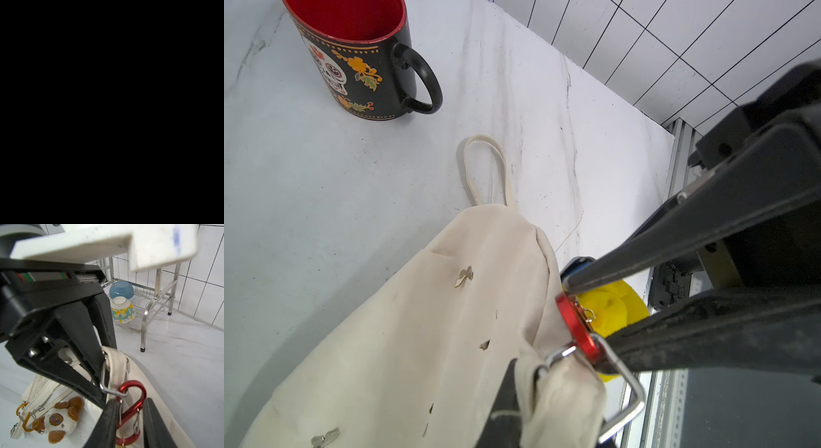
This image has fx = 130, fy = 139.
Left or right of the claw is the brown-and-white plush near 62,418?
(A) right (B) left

(B) left

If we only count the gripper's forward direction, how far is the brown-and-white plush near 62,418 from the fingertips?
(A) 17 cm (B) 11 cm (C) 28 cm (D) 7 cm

(B) 11 cm

